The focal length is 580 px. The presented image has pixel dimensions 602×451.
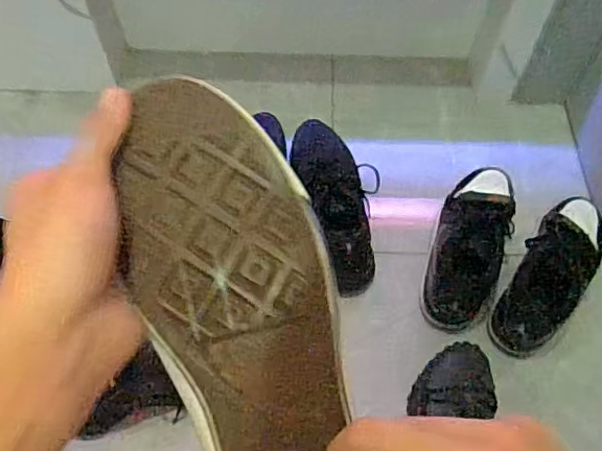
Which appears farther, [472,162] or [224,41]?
[224,41]

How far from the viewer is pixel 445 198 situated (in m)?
0.97

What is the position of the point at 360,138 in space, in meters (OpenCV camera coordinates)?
(0.109, -0.161, 1.073)

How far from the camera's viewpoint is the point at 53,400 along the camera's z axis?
24.1 cm

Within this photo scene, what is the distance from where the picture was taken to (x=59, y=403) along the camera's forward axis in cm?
24.3

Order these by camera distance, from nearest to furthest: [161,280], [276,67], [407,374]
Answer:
[161,280], [407,374], [276,67]

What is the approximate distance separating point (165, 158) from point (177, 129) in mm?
16

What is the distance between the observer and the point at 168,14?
1090 mm

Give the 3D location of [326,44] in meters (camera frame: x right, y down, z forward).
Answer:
(0.051, -0.358, 1.149)

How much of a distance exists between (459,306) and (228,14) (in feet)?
2.27

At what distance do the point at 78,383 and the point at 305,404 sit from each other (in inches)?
4.16

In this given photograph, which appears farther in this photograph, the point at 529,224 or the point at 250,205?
the point at 529,224

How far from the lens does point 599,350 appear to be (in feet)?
2.80

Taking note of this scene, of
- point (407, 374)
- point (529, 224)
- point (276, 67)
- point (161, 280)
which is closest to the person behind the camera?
point (161, 280)

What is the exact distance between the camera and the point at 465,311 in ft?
2.77

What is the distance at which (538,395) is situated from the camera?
0.83 meters

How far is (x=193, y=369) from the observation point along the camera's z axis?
28.8 cm

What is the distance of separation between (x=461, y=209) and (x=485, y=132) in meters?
0.24

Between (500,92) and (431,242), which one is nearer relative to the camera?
(431,242)

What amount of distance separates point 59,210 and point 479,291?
0.70 m

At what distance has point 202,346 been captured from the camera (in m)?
0.29

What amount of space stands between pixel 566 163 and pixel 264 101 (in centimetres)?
55.7

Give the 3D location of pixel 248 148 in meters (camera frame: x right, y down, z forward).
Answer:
(-0.027, -0.040, 0.301)
